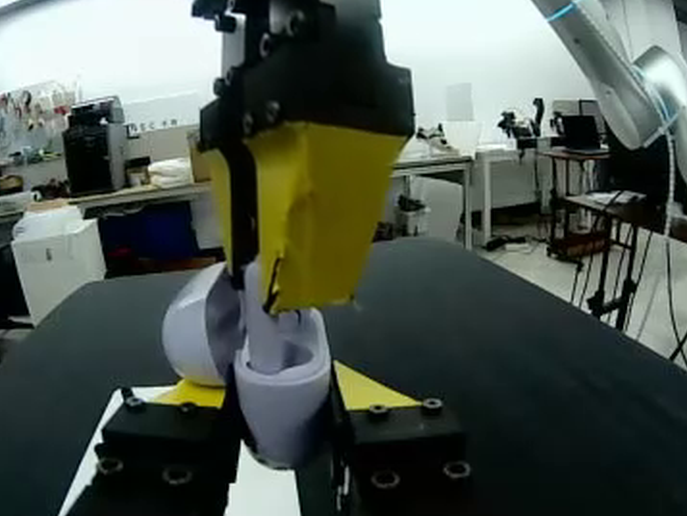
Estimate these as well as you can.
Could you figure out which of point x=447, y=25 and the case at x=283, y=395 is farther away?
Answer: Point x=447, y=25.
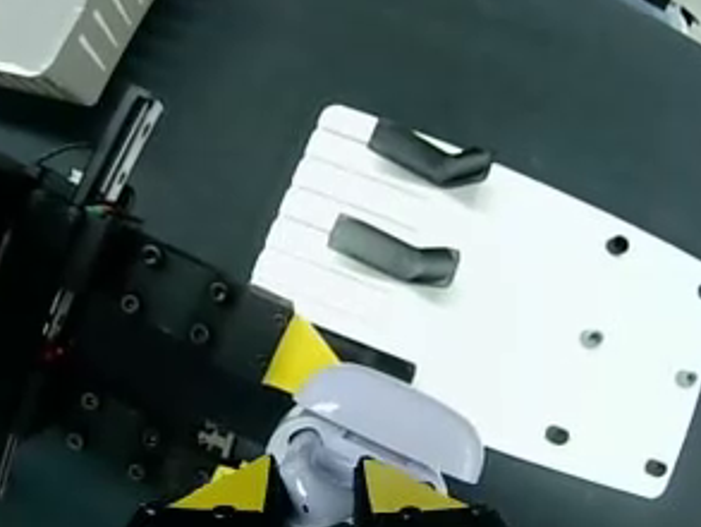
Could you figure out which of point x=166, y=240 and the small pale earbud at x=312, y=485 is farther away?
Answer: Point x=166, y=240.
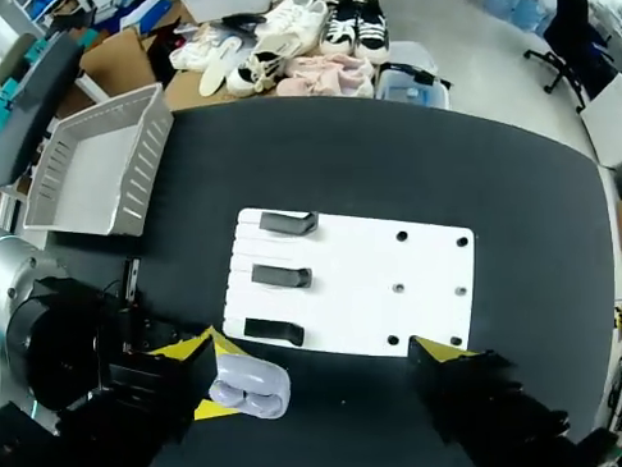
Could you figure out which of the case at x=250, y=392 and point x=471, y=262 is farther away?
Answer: Point x=471, y=262.
